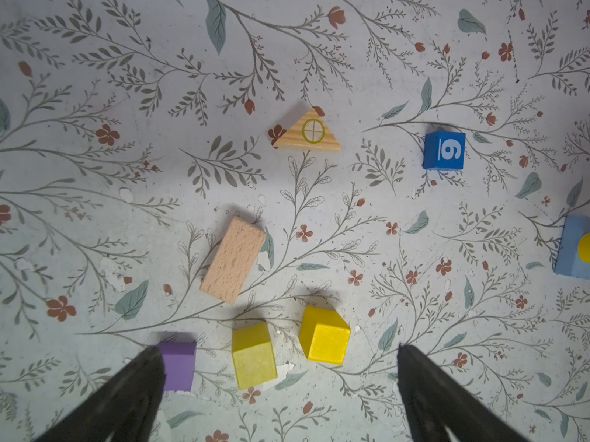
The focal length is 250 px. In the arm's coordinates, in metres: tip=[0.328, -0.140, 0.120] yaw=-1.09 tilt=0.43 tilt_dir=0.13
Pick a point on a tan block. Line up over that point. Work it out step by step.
Tan block: pixel (236, 255)
Going straight down, the gripper lands at: (259, 272)
Offset right in the picture ≈ -0.019 m
Offset up in the picture ≈ 0.018 m
Picture right, in the arm's axes = (cos(yaw), sin(yaw)) = (cos(-1.09), sin(-1.09)) = (0.462, -0.887)
Picture up, in the arm's axes = (-sin(yaw), cos(yaw)) = (0.887, 0.462)
Move = offset right · picture right + offset up · picture up = -0.019 · (0.462, -0.887) + 0.018 · (0.887, 0.462) = (0.007, 0.025) m
Goal = tip + move = (0.328, -0.140) + (0.007, 0.025) = (0.335, -0.115) m
Length of the move = √(0.007² + 0.025²) = 0.026 m
Already lined up (within 0.02 m)? 0.026 ≥ 0.02, so no
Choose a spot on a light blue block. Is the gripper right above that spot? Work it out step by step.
Light blue block: pixel (571, 266)
Going straight down, the gripper lands at: (259, 272)
Offset right in the picture ≈ 0.321 m
Offset up in the picture ≈ -0.006 m (measured in the arm's xy plane; from this camera angle, the point appears above the landing spot)
Picture right, in the arm's axes = (cos(yaw), sin(yaw)) = (cos(-1.09), sin(-1.09)) = (0.462, -0.887)
Picture up, in the arm's axes = (-sin(yaw), cos(yaw)) = (0.887, 0.462)
Move = offset right · picture right + offset up · picture up = 0.321 · (0.462, -0.887) + (-0.006) · (0.887, 0.462) = (0.143, -0.287) m
Goal = tip + move = (0.328, -0.140) + (0.143, -0.287) = (0.471, -0.427) m
Length of the move = √(0.143² + (-0.287)²) = 0.321 m
Lined up (within 0.02 m)? 0.321 ≥ 0.02, so no
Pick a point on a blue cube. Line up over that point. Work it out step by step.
Blue cube: pixel (443, 143)
Going straight down, the gripper lands at: (259, 272)
Offset right in the picture ≈ 0.161 m
Offset up in the picture ≈ 0.105 m
Picture right, in the arm's axes = (cos(yaw), sin(yaw)) = (cos(-1.09), sin(-1.09)) = (0.462, -0.887)
Picture up, in the arm's axes = (-sin(yaw), cos(yaw)) = (0.887, 0.462)
Move = offset right · picture right + offset up · picture up = 0.161 · (0.462, -0.887) + 0.105 · (0.887, 0.462) = (0.168, -0.094) m
Goal = tip + move = (0.328, -0.140) + (0.168, -0.094) = (0.496, -0.234) m
Length of the move = √(0.168² + (-0.094)²) = 0.193 m
Already lined up (within 0.02 m)? 0.193 ≥ 0.02, so no
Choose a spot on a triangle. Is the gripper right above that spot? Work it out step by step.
Triangle: pixel (310, 135)
Going straight down, the gripper lands at: (259, 272)
Offset right in the picture ≈ 0.039 m
Offset up in the picture ≈ 0.106 m
Picture right, in the arm's axes = (cos(yaw), sin(yaw)) = (cos(-1.09), sin(-1.09)) = (0.462, -0.887)
Picture up, in the arm's axes = (-sin(yaw), cos(yaw)) = (0.887, 0.462)
Move = offset right · picture right + offset up · picture up = 0.039 · (0.462, -0.887) + 0.106 · (0.887, 0.462) = (0.112, 0.014) m
Goal = tip + move = (0.328, -0.140) + (0.112, 0.014) = (0.440, -0.126) m
Length of the move = √(0.112² + 0.014²) = 0.113 m
Lined up (within 0.02 m)? 0.113 ≥ 0.02, so no
